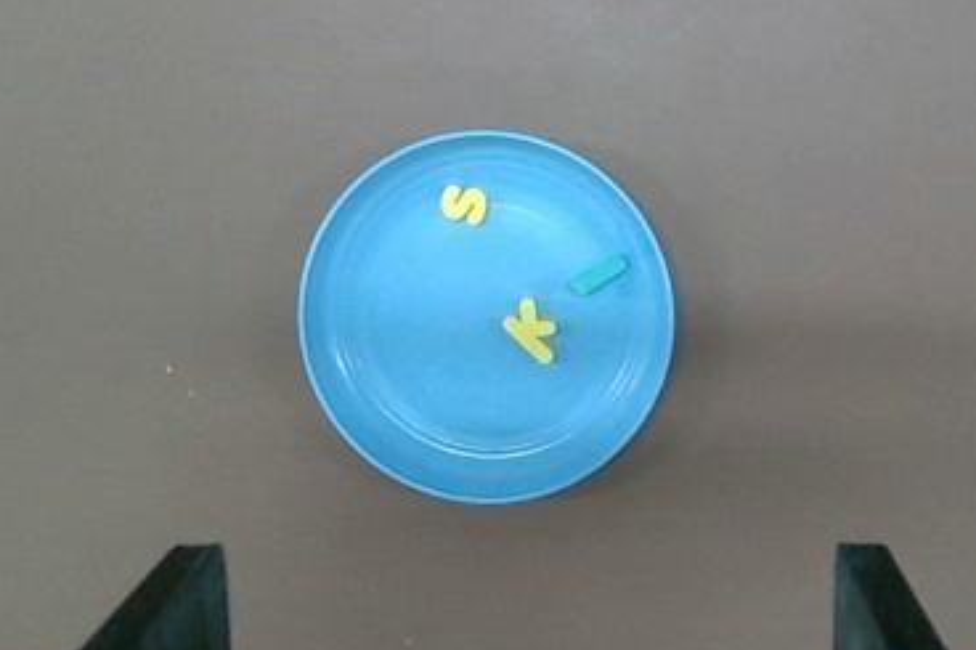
the blue plate at column 383, row 367 camera distance	21.9 in
the blue plate at column 383, row 367 left/right of gripper	left
